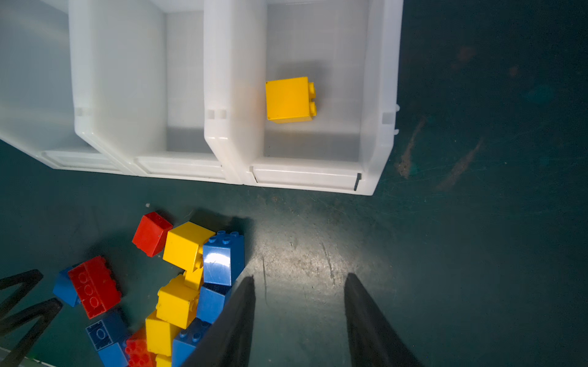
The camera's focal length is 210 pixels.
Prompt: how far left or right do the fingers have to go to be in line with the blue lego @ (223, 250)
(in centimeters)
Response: My estimate is 7.1 centimeters left.

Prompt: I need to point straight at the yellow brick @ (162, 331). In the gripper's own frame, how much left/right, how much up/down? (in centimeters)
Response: You'd move 14.9 centimeters left and 17.2 centimeters down.

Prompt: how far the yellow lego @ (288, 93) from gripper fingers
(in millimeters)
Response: 144 millimeters, roughly.

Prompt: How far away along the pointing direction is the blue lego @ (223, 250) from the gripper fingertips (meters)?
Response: Estimated 0.093 meters.

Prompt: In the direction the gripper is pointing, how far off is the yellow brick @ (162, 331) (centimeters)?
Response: About 7.3 centimeters.

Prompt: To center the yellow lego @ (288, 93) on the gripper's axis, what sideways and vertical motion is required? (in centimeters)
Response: Move 0.3 centimeters left and 6.3 centimeters up.

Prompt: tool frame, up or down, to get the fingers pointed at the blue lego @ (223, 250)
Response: It's down in the gripper's frame.

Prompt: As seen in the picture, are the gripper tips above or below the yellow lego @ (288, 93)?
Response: The gripper tips appear below the yellow lego @ (288, 93) in the picture.

